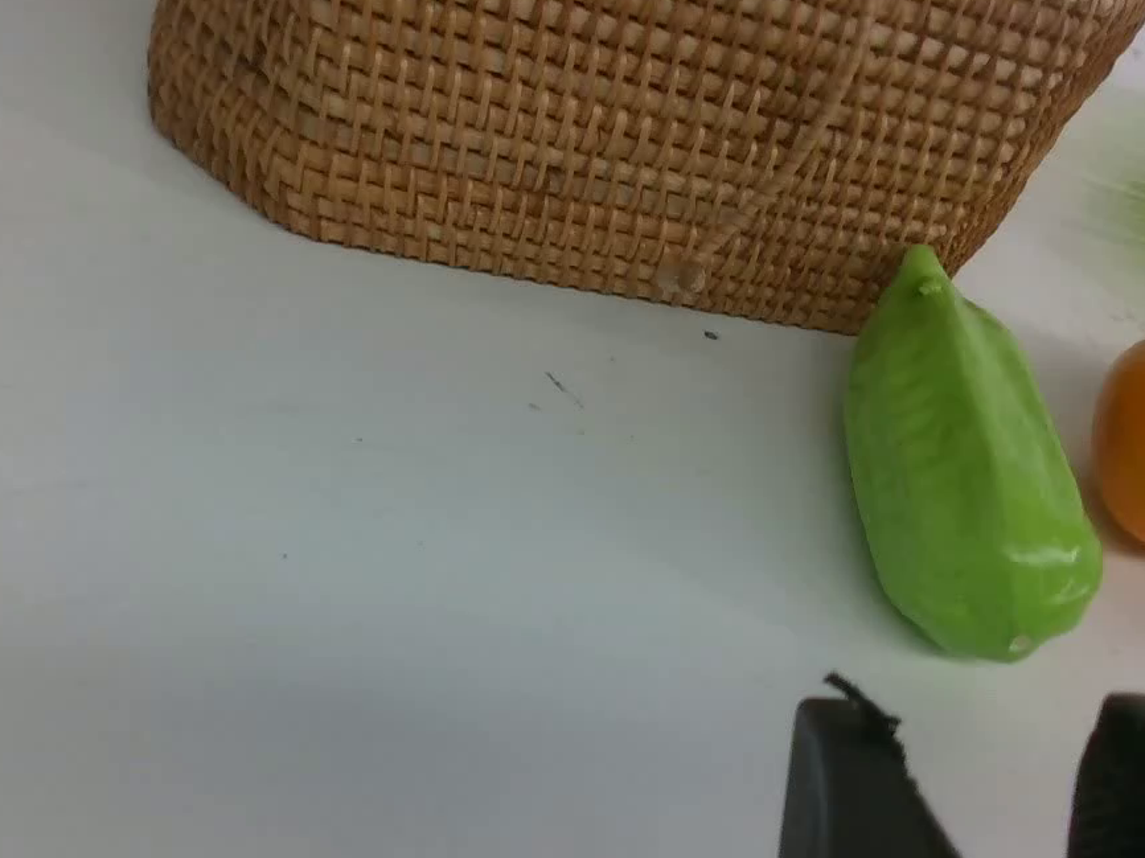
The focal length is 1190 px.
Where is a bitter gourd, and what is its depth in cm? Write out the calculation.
Location: (961, 479)
Endpoints: (853, 496), (1051, 420)
Apparent span = √((1051 - 853)² + (496 - 420)²) = 212 px
Real span ≈ 4.9 cm
Distance = focal length · real span / apparent span = 1190 · 4.9 / 212 = 27.5 cm
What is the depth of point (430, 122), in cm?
28.9
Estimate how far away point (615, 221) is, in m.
0.316
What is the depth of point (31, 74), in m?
0.331
